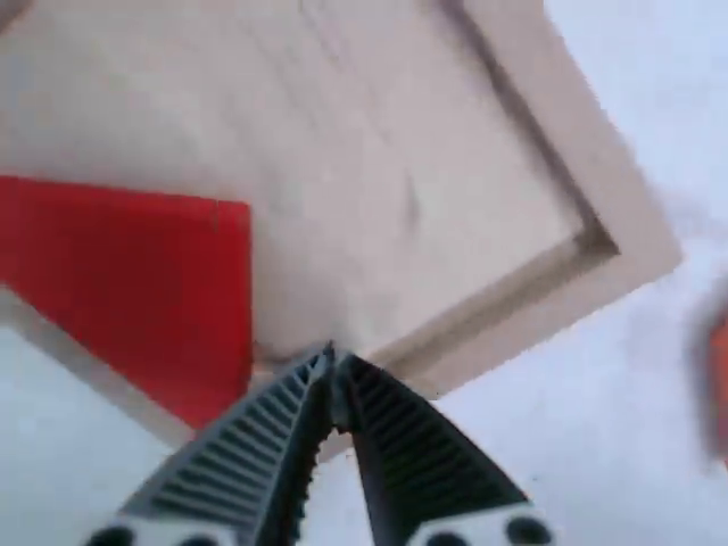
Prompt: Tell me the distance between the camera and the red triangle seen at (x=124, y=283). Give it in centimetres. Roughly is fine. Answer in a sentence.
Response: I'd estimate 13 cm.

Prompt: depth from camera for the point at (x=701, y=393)
Give it in centimetres. Roughly is fine. Answer in a sentence.
Response: It's roughly 15 cm from the lens.

Prompt: How far is the point at (x=311, y=516) from me, looking through this camera, in centimetres? Roughly is fine. Answer in a sentence.
Response: The depth is 18 cm.

Prompt: The point at (x=449, y=360) and the point at (x=209, y=439): which of them is farther from the lens? Answer in a sentence.
Response: It would be the point at (x=449, y=360).

Prompt: Not the pixel distance, the real one: how far is the point at (x=311, y=516) from the red triangle seen at (x=124, y=283), in centimetres? Roughly is fine. Tell me briefly.
Response: Around 10 cm, point to point.

Prompt: Give me the depth of the point at (x=121, y=77). Give it in centimetres. Roughly is fine. Answer in a sentence.
Response: I'd estimate 11 cm.

